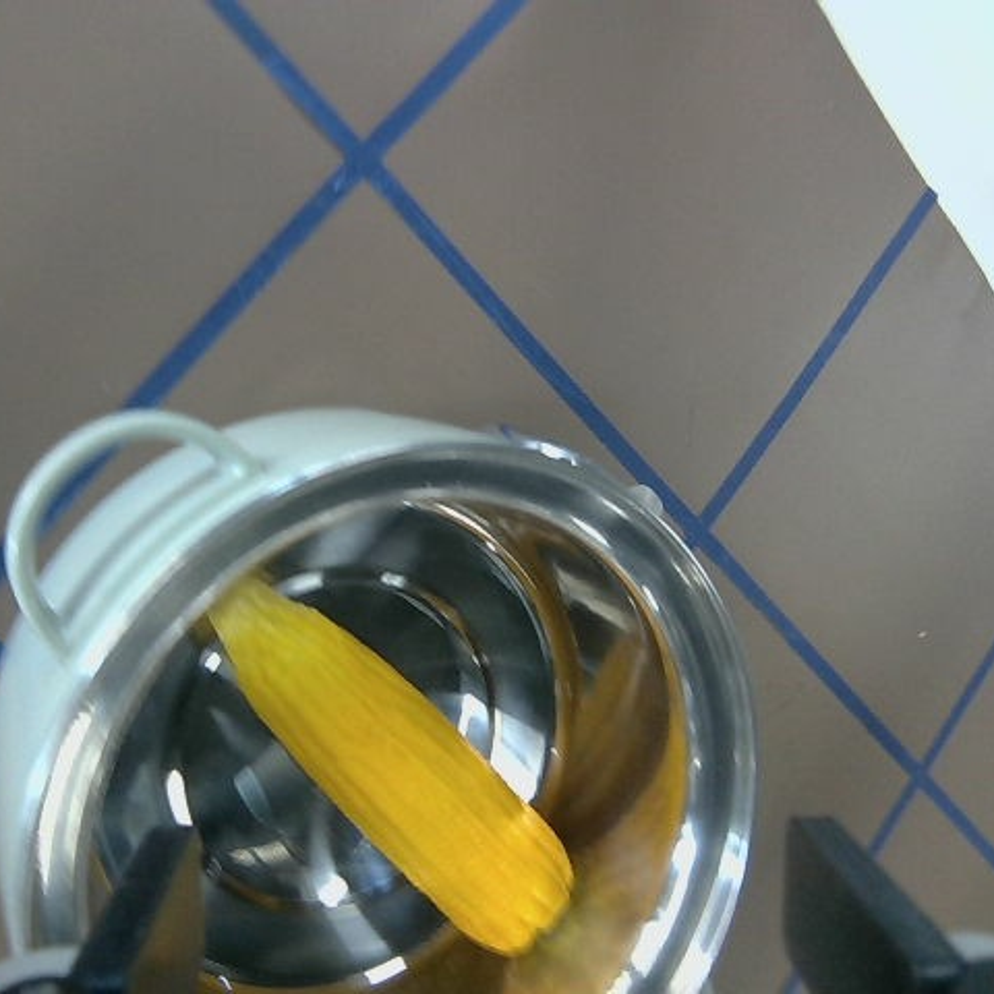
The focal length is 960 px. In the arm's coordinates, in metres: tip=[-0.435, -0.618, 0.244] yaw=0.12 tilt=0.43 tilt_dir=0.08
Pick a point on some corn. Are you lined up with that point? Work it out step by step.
Corn: pixel (373, 744)
Where the gripper would land: (235, 623)
Error right in the image ≈ 0.041 m
Error up in the image ≈ -0.042 m
Image right, in the arm's axes = (cos(yaw), sin(yaw)) = (cos(0.12), sin(0.12)) = (0.993, 0.120)
Image up, in the arm's axes = (-sin(yaw), cos(yaw)) = (-0.120, 0.993)
Move = error right × image right + error up × image up = 0.041 × (0.993, 0.120) + (-0.042) × (-0.120, 0.993) = (0.046, -0.037) m
Target = tip + move = (-0.435, -0.618) + (0.046, -0.037) = (-0.389, -0.655) m
Length of the move = √(0.046² + (-0.037)²) = 0.059 m
Lined up (within 0.02 m)? 0.059 ≥ 0.02, so no
